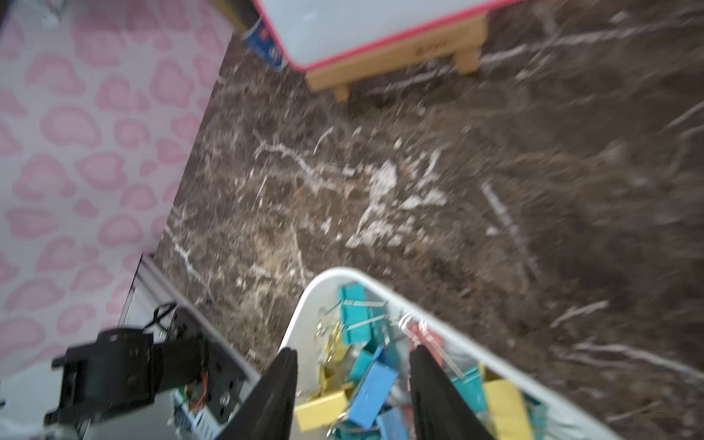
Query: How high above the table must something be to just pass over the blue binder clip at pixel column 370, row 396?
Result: ~5.8 centimetres.
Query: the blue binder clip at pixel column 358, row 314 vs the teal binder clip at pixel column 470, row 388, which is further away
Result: The blue binder clip.
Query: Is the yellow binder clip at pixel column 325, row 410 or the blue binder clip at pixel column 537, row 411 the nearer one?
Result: The blue binder clip.
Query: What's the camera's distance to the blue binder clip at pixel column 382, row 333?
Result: ~23.2 centimetres.
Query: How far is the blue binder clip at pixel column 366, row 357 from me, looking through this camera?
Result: ~21.3 centimetres.
